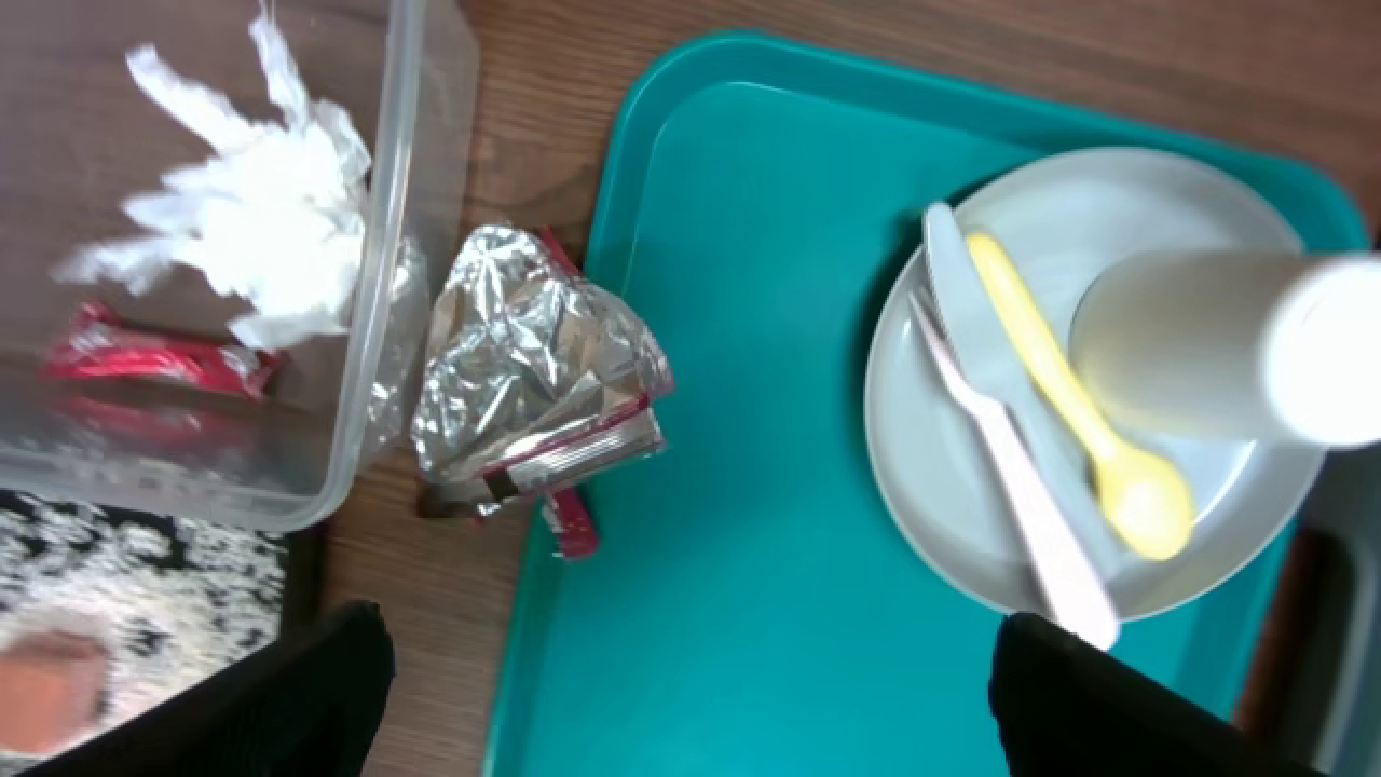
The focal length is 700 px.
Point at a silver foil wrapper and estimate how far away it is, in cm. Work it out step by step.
Pixel: (549, 370)
Endpoints: (526, 492), (567, 262)
Apparent span = sqrt((567 - 526)**2 + (492 - 262)**2) = 234 px
Actual span ~ 8.5 cm
Depth = focal length * actual span / apparent span = 700 * 8.5 / 234 = 25.4 cm
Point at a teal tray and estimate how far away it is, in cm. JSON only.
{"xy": [749, 646], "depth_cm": 30.3}
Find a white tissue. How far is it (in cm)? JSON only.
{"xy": [251, 216], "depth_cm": 23.6}
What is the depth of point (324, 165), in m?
0.233
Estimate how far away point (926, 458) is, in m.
0.285
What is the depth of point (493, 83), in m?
0.276
